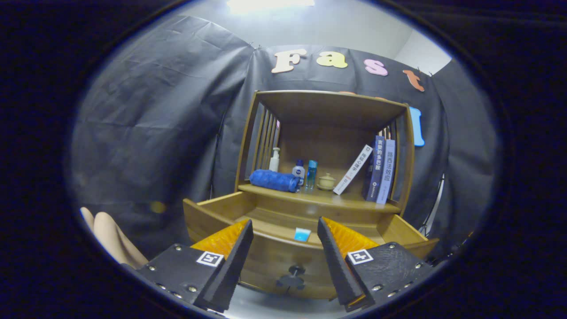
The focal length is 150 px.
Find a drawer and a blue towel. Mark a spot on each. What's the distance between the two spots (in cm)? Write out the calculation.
Drawer: pixel (276, 214), depth: about 52.2 cm
Blue towel: pixel (266, 178), depth: about 47.8 cm
Gap in the image plane: about 16.4 cm
Depth gap = 52.2 - 47.8 = 4.4 cm
Distance = sqrt(gap in the image plane^2 + depth gap^2) = sqrt(16.4^2 + 4.4^2) = 17.0 cm
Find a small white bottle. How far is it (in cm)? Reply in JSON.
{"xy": [274, 161], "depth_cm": 67.4}
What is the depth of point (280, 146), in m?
0.779
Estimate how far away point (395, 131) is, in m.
0.426
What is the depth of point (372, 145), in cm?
50.8
